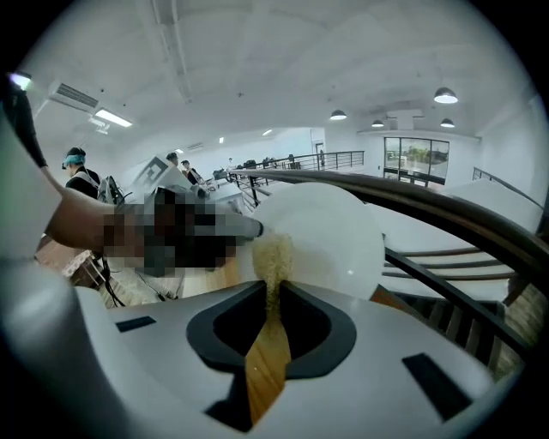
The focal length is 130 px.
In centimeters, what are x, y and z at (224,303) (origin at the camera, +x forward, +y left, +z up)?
(6.6, 2.8, -5.1)

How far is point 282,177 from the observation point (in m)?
0.806

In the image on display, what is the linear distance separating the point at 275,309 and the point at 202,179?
162.33 inches

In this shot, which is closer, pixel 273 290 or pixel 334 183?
pixel 273 290

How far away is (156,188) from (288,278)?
0.161 m

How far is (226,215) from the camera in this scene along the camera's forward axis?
12.0cm

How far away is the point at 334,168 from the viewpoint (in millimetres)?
5513

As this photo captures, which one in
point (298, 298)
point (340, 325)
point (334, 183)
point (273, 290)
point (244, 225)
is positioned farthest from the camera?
point (334, 183)

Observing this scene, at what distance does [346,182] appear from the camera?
397 millimetres

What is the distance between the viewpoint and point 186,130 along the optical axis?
3347mm

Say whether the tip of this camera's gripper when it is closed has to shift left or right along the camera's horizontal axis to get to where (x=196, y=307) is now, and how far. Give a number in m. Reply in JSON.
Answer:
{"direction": "left", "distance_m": 0.036}

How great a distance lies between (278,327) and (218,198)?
5.801ft

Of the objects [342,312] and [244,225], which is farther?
[244,225]

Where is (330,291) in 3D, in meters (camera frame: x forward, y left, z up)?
(0.080, -0.042, -0.052)

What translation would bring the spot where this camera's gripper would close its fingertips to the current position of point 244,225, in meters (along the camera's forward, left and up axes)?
(0.024, 0.020, 0.047)

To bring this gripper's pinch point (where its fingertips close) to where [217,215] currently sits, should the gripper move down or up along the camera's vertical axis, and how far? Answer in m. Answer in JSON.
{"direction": "up", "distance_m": 0.056}

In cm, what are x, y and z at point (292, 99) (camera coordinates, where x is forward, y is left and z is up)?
(315.5, -65.0, 374.7)

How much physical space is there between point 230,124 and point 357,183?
481.9 cm

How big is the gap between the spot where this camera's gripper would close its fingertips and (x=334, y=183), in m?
0.456

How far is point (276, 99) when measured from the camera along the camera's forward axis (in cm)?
311.3

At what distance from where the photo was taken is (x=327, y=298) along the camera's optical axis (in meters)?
0.070

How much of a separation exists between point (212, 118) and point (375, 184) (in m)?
4.796

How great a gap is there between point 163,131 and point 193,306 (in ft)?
17.683

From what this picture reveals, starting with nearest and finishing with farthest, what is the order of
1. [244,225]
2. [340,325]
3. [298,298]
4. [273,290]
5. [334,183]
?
[340,325], [298,298], [273,290], [244,225], [334,183]

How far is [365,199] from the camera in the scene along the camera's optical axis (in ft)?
1.160

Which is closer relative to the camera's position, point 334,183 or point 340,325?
point 340,325

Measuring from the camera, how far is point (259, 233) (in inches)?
5.75
